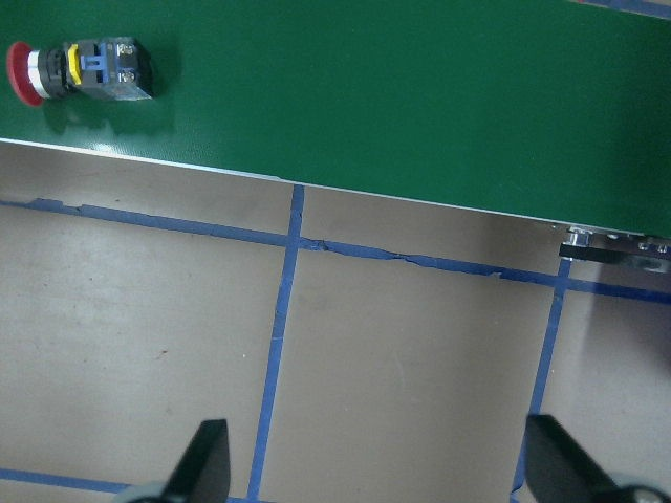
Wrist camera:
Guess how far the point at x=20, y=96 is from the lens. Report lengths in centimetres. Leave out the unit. 30.0
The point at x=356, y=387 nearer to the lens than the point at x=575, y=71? no
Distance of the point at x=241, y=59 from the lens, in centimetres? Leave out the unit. 31.9
